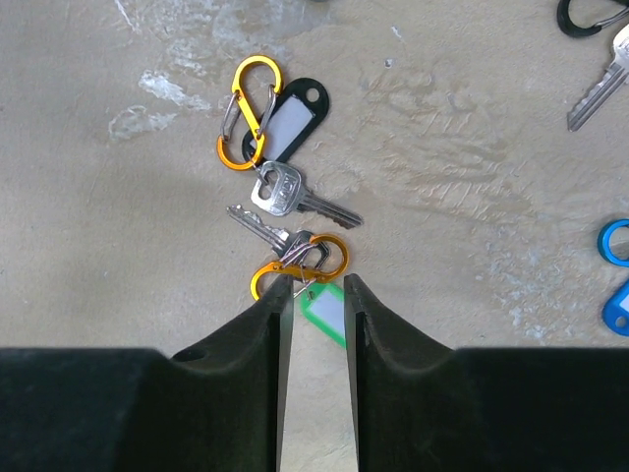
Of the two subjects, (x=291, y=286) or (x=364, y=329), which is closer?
(x=364, y=329)

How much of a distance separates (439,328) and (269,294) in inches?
4.33

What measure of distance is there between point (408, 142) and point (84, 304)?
0.18 m

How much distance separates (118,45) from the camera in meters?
0.17

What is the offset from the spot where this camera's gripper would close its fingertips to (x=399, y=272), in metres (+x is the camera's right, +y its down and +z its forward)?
(0.040, 0.000, 0.040)

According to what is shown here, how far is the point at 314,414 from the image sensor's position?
206 mm

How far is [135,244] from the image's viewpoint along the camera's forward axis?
190 mm

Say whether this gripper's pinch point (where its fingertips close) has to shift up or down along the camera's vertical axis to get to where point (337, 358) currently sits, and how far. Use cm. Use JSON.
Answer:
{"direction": "down", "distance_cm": 4.5}

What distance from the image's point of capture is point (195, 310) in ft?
0.65

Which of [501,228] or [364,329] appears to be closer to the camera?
[364,329]

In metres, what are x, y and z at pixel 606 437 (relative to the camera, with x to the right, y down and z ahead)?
(0.022, 0.015, 0.030)

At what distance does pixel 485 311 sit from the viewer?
192mm

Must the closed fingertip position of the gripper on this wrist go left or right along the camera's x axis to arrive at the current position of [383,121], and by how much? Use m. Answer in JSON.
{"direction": "right", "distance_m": 0.030}

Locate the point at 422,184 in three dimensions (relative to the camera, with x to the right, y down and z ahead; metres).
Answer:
(0.047, -0.027, 0.181)

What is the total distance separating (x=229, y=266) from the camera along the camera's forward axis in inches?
7.54

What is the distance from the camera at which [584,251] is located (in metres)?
0.18

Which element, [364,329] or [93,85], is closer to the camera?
[364,329]

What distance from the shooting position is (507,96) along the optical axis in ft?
0.56

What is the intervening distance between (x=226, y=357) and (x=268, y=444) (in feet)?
0.08

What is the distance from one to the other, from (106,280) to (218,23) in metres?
0.14

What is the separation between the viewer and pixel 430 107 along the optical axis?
0.17 m

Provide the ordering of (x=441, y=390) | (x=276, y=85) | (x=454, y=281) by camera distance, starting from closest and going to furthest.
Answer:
1. (x=441, y=390)
2. (x=276, y=85)
3. (x=454, y=281)

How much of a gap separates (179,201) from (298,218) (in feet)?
0.19

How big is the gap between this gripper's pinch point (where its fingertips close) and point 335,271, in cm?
3.8

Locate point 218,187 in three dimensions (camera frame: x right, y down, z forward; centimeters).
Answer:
(-4.9, -2.6, 18.4)

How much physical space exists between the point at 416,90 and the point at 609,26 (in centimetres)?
8.6

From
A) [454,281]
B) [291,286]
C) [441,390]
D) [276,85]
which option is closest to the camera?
[441,390]
